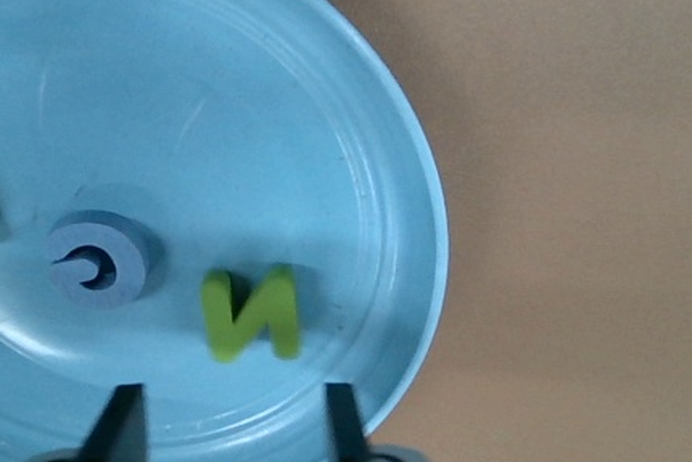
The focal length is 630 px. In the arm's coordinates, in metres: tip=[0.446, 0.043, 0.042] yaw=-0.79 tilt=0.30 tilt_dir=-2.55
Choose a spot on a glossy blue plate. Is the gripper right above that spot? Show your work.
Glossy blue plate: at (287, 60)
Where the gripper would land: (244, 333)
Gap right in the picture ≈ 0.013 m
Gap up in the picture ≈ 0.086 m
Picture right, in the arm's axes = (cos(yaw), sin(yaw)) = (cos(-0.79), sin(-0.79)) = (0.704, -0.710)
Picture up, in the arm's axes = (-sin(yaw), cos(yaw)) = (0.710, 0.704)
Move = gap right × picture right + gap up × picture up = 0.013 × (0.704, -0.710) + 0.086 × (0.710, 0.704) = (0.070, 0.051) m
New position = tip + move = (0.446, 0.043) + (0.070, 0.051) = (0.516, 0.094) m
Length of the move = √(0.070² + 0.051²) = 0.087 m
Lined up (within 0.02 m)? 0.087 ≥ 0.02, so no
